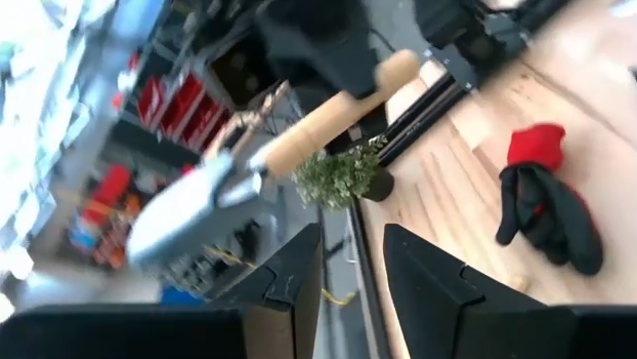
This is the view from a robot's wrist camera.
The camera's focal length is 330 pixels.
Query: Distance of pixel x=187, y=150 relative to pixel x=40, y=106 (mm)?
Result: about 1829 mm
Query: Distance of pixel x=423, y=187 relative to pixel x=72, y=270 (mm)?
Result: about 5384 mm
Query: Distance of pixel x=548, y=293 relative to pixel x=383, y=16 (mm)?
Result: about 3295 mm
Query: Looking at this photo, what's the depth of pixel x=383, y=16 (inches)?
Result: about 124.8 in
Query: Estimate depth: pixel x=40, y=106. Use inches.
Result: about 158.3 in
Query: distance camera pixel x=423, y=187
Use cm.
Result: about 58.6 cm
